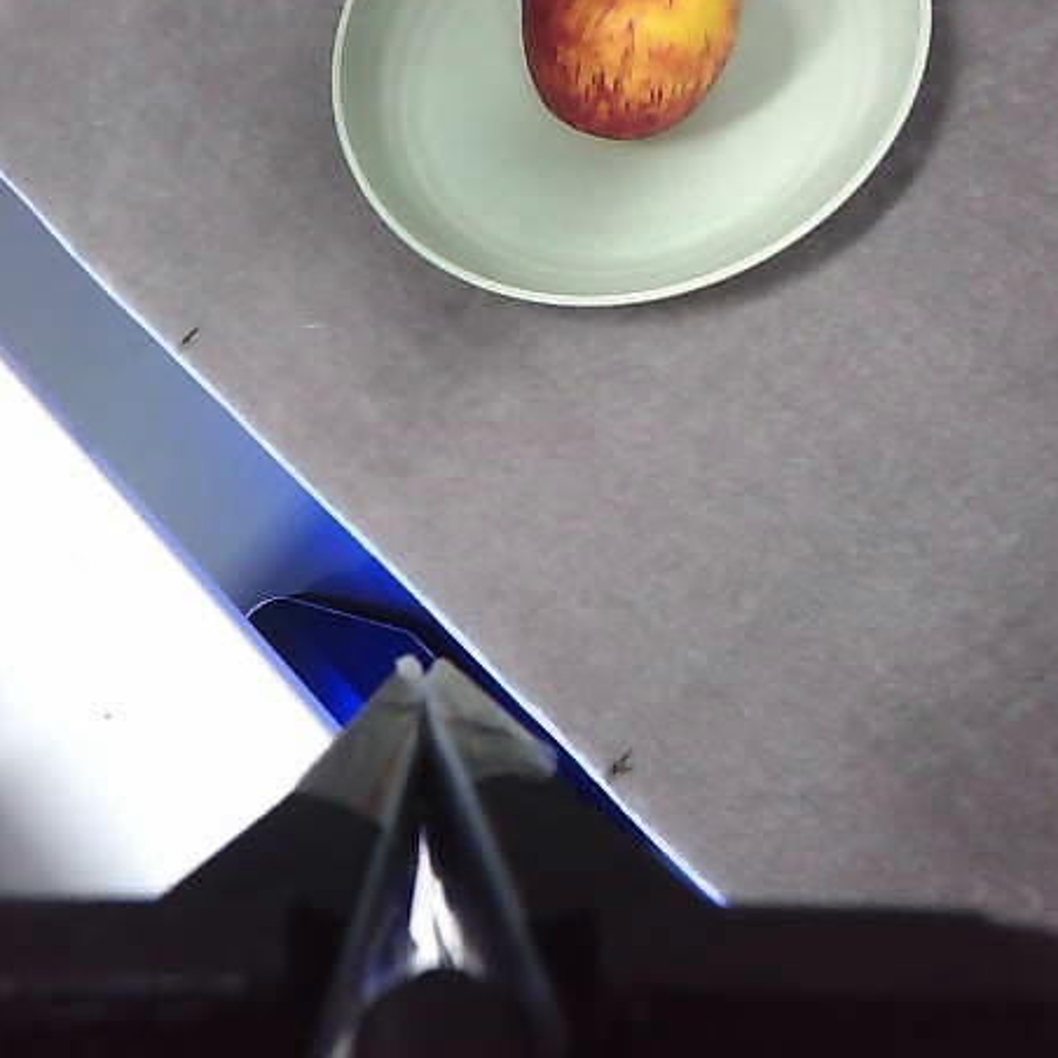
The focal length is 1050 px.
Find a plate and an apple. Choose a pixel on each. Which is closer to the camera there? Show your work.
Plate: at (534, 209), depth ≈ 37.9 cm
Apple: at (628, 17), depth ≈ 31.3 cm
Compare the depths: 31.3 < 37.9
Answer: apple
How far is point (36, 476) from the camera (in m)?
0.396
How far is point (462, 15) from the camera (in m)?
0.406
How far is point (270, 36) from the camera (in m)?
0.425
